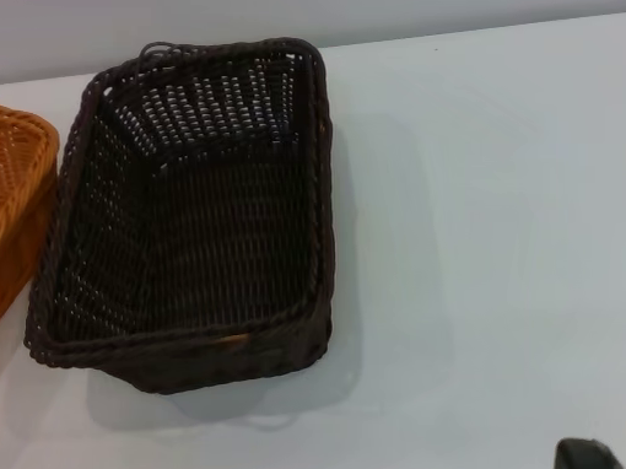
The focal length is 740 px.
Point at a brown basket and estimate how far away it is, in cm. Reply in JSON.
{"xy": [185, 275], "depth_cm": 59.5}
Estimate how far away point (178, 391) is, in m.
0.536
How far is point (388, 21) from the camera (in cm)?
76.1
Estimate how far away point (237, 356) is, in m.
0.488
